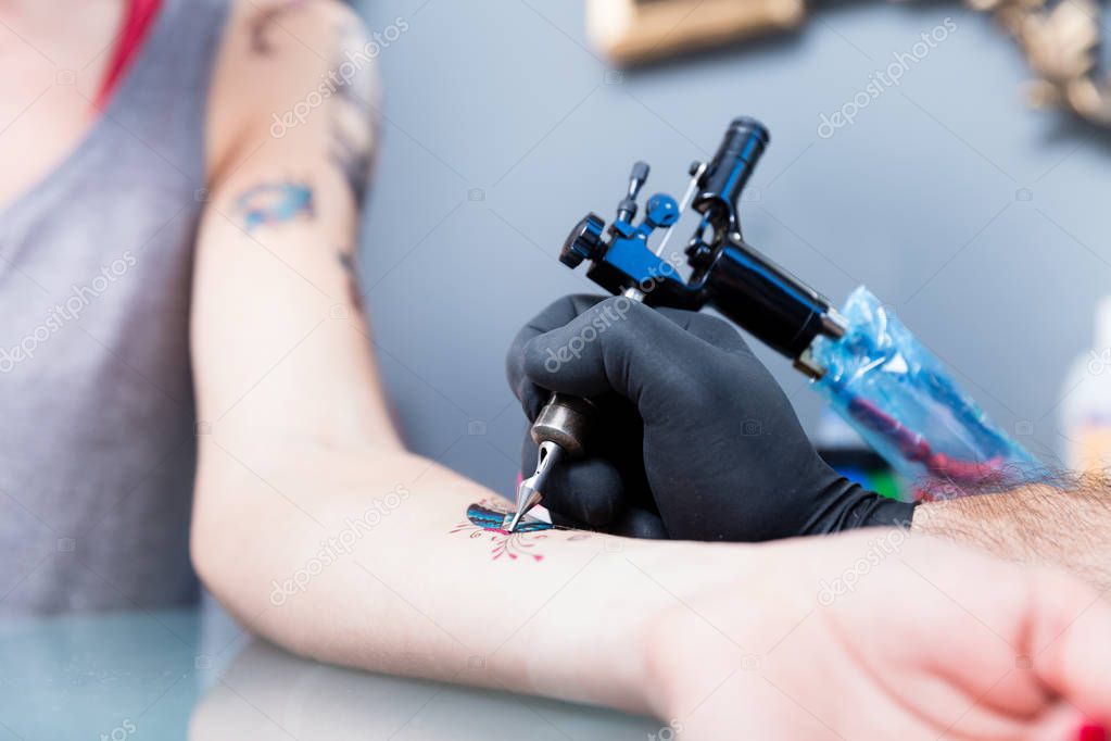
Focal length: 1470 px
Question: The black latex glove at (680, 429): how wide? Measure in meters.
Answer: 0.083 m

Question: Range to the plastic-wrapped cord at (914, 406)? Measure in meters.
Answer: 0.591 m

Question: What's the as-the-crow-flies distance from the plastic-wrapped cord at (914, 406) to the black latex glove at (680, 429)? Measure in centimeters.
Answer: 12.7 cm

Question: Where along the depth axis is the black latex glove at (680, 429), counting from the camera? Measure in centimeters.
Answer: 51.4 cm

